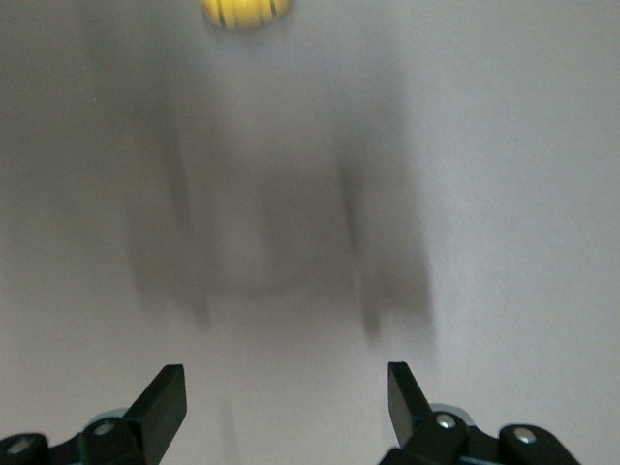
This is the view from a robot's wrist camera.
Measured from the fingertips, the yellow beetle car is 6.4 inches away.
